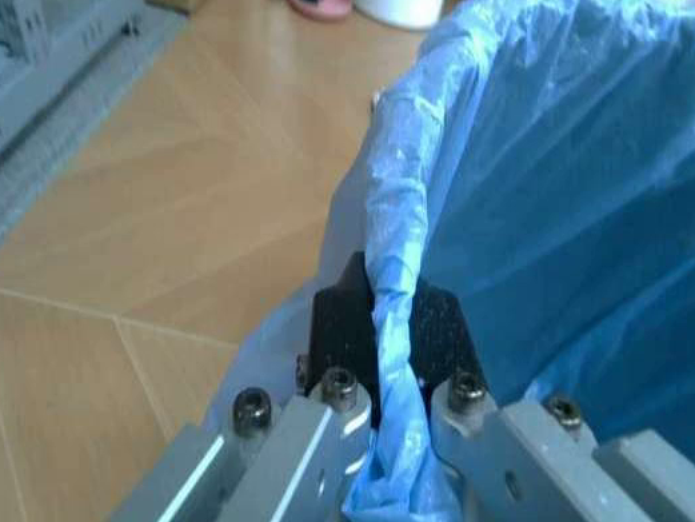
Prompt: Nearer to camera: the spot at [66, 150], or the spot at [52, 224]?
Response: the spot at [52, 224]

Prompt: From this vantage point, how far off is the spot at [12, 7]? Report lengths in m. Round it.
Response: 0.70 m

Prompt: Point to the trash bin. Write "unknown" for anything that's not in the picture.
Response: [586, 210]

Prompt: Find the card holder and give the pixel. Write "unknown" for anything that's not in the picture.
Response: unknown

